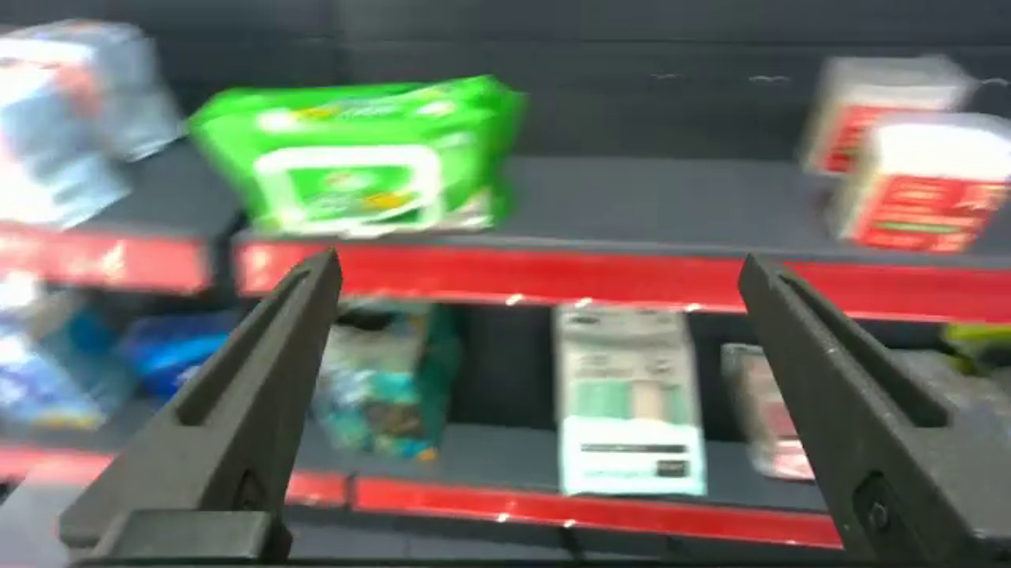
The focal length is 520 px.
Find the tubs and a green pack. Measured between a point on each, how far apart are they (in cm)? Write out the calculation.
Tubs: pixel (907, 174), depth ≈ 32.8 cm
Green pack: pixel (364, 150), depth ≈ 34.7 cm
Difference in the image plane ≈ 35.0 cm
Depth difference = 34.7 − 32.8 = 1.9 cm
Distance = √(difference in the image plane² + depth difference²) = √(35.0² + 1.9²) = 35.1 cm
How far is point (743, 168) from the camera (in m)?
0.467
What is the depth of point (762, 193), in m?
0.432
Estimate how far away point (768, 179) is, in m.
0.451
